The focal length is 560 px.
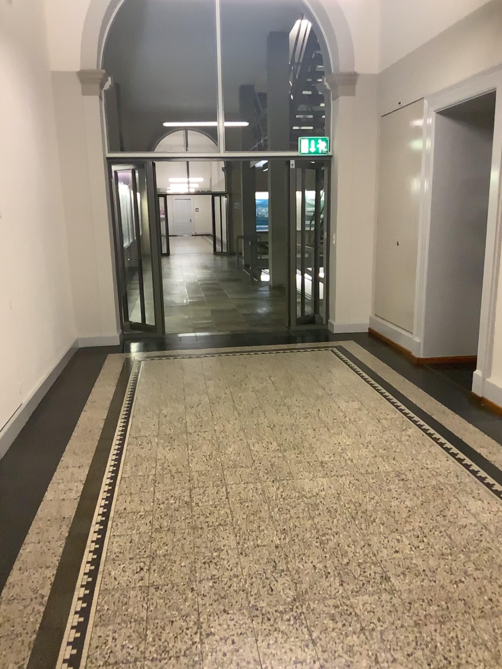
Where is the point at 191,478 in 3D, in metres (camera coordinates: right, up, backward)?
(-0.34, -0.88, -3.22)

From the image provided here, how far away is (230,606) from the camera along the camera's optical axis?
2.19 meters

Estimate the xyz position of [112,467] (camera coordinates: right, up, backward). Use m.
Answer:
(-0.83, -0.85, -3.37)

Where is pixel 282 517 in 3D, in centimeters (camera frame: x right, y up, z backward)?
(16, -96, -280)

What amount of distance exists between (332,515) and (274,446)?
874mm

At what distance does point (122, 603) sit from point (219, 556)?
0.47 meters

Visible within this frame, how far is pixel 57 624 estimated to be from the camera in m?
2.11

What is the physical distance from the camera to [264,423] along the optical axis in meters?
4.04

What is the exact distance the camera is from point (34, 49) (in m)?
4.79

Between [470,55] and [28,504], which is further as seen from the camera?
[470,55]

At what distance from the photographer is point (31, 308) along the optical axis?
446cm

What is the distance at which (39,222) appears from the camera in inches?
187

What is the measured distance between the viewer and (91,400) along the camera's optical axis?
4555mm

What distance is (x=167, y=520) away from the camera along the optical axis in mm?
2793

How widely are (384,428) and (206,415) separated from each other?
130cm

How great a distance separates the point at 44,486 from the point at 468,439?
8.75 feet

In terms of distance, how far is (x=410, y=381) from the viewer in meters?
4.96

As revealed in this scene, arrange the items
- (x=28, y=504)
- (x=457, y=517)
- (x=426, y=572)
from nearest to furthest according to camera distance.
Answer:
1. (x=426, y=572)
2. (x=457, y=517)
3. (x=28, y=504)

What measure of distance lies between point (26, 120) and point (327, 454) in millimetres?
3464

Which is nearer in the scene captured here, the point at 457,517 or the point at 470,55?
the point at 457,517

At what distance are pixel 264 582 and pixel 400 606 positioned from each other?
0.55 metres

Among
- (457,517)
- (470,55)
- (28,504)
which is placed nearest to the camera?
(457,517)
